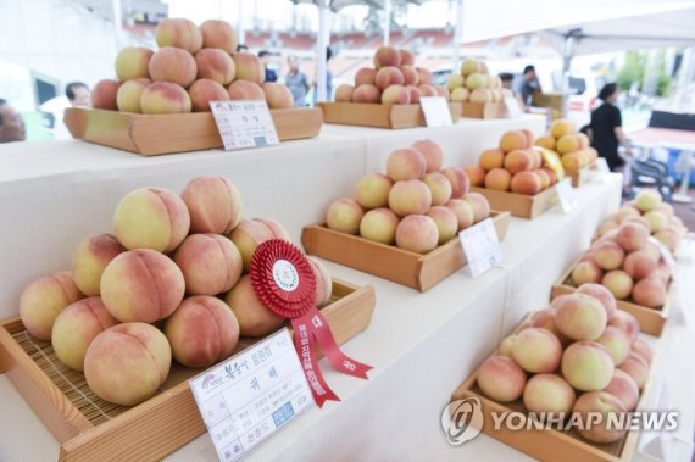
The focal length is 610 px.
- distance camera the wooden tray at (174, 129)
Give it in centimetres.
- Around 89.6 centimetres
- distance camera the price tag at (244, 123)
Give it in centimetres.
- Around 96.3 centimetres
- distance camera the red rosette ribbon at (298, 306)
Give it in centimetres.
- Around 68.0 centimetres
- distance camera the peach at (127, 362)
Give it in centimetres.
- Around 57.1 centimetres
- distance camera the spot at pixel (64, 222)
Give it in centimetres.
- Around 76.0 centimetres
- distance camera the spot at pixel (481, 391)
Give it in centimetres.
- Around 99.2 centimetres
